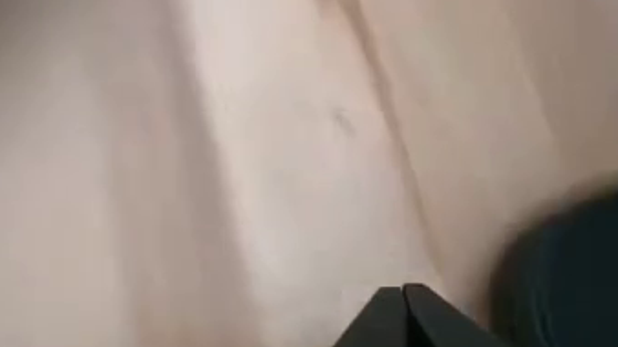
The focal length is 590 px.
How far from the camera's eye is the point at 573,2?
0.188m

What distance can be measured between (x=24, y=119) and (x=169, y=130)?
3.1 cm

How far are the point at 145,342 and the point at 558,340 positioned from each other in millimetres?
103

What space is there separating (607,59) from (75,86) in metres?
0.157

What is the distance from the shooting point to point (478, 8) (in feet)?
0.582

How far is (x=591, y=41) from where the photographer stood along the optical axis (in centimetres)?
18.5

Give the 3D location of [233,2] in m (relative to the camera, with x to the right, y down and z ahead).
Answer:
(-0.019, -0.044, 0.158)

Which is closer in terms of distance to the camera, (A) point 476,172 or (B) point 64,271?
(B) point 64,271

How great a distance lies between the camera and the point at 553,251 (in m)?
0.156

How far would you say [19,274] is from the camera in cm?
12.5

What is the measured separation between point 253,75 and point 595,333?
11.3cm

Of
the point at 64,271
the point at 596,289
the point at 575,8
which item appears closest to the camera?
the point at 64,271

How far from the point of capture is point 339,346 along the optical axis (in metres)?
0.076

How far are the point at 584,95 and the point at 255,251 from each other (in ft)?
0.371

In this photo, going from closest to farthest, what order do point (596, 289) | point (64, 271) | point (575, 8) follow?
point (64, 271), point (596, 289), point (575, 8)

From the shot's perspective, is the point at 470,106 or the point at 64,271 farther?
the point at 470,106

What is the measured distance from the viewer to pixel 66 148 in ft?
0.444

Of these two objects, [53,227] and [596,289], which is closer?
[53,227]

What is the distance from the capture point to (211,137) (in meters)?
0.145

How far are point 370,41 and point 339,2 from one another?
0.045ft

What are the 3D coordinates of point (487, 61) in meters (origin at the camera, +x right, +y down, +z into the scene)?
(0.053, -0.033, 0.172)

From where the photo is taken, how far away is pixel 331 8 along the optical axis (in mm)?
165

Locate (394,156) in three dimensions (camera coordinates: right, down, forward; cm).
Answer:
(2.3, -0.4, 15.5)
